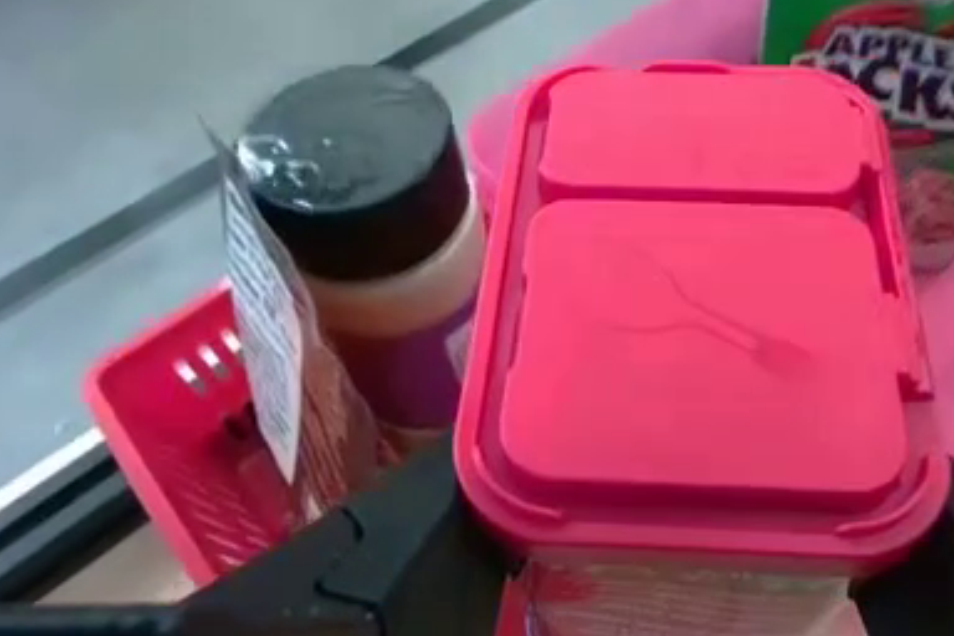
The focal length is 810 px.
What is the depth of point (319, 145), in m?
0.166
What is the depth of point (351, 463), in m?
0.191
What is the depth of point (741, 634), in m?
0.099
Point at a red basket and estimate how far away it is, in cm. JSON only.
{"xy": [170, 388], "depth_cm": 22.4}
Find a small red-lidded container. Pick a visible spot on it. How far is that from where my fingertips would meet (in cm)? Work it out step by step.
Where the fingertips would meet: pixel (673, 441), depth: about 11.0 cm
Small red-lidded container: pixel (704, 468), depth: about 7.5 cm
Ahead = object depth - fingertip depth = 7.5 - 11.0 = -3.5 cm
Right of the fingertips: about 0.0 cm
Down from the fingertips: about -0.4 cm
Total distance = sqrt(ahead^2 + right^2 + down^2) = sqrt((-3.5)^2 + 0.0^2 + (-0.4)^2) = 3.5 cm
